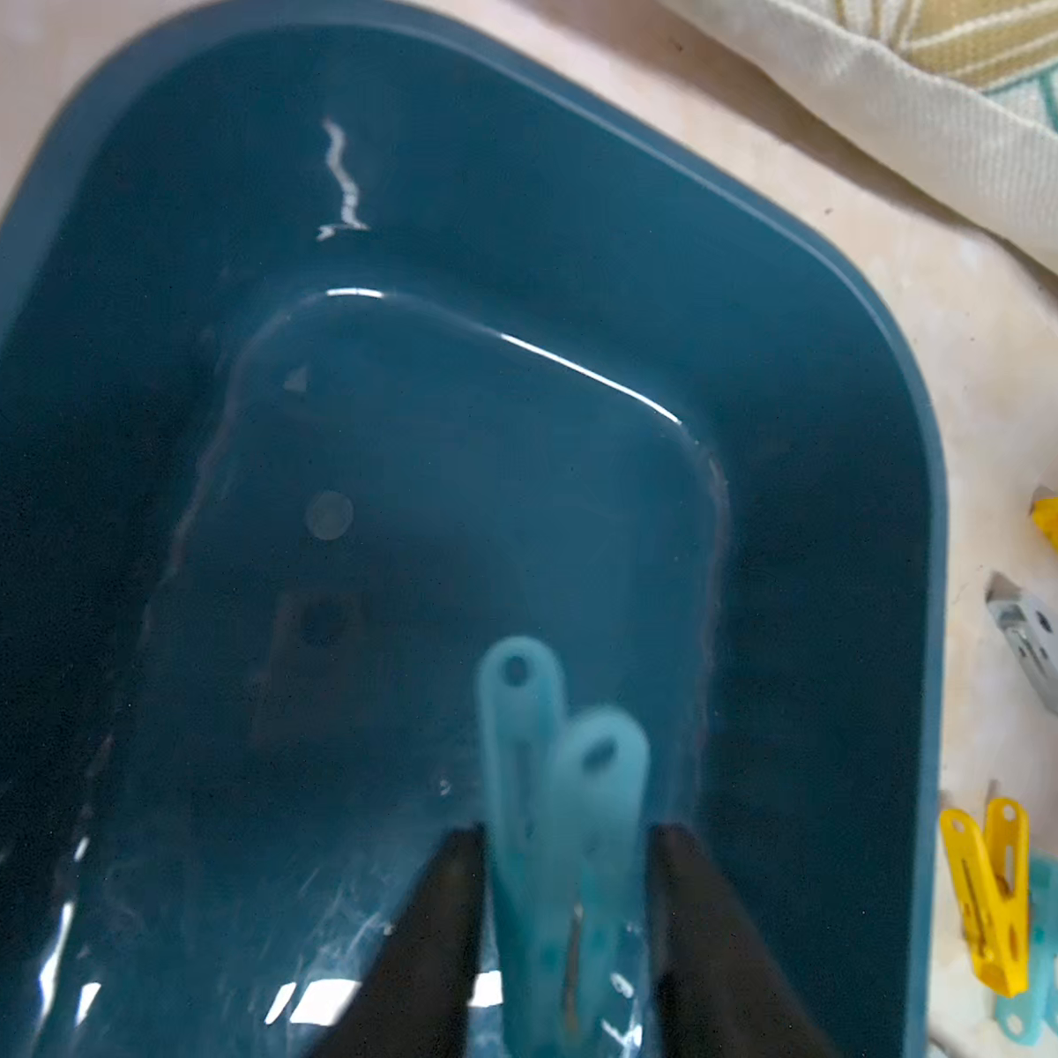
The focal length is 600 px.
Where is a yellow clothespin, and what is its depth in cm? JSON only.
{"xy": [985, 853], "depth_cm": 19.6}
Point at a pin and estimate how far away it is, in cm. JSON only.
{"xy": [1049, 1004], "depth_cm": 21.1}
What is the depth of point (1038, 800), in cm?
22.7
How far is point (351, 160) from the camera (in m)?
0.11
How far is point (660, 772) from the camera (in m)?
0.16
